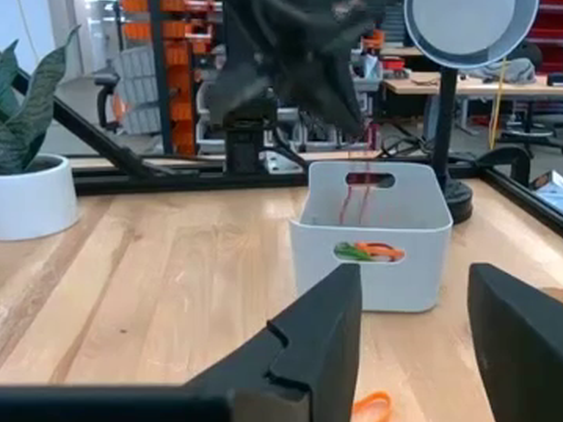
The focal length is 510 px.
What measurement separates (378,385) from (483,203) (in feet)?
1.316

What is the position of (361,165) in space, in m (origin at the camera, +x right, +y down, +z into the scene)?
(0.093, -0.052, 0.576)

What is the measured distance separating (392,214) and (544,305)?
512 millimetres

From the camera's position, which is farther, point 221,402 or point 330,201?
point 330,201

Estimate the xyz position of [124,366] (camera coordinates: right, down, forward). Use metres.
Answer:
(-0.110, 0.111, 0.388)

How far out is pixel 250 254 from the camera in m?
0.551

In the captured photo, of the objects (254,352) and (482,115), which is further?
(482,115)

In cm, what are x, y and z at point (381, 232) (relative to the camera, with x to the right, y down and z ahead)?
(8.0, 1.7, 39.5)

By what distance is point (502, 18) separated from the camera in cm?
44.0

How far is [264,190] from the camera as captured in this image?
74.0cm

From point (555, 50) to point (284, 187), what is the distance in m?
2.970

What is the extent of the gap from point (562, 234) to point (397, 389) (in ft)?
1.119

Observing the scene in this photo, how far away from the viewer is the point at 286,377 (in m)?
0.061

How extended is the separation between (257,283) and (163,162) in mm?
431

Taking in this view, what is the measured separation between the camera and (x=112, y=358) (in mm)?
399

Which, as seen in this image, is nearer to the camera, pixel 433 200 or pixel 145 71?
pixel 433 200

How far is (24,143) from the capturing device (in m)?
0.593

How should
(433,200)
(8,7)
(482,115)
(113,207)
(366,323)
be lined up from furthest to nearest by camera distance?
(8,7), (482,115), (113,207), (433,200), (366,323)

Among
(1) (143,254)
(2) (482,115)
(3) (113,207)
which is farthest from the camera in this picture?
(2) (482,115)

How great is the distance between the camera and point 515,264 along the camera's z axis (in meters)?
0.499

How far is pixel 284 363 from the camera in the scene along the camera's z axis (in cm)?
6.5

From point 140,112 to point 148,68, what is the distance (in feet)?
0.844

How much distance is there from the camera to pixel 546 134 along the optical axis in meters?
3.773
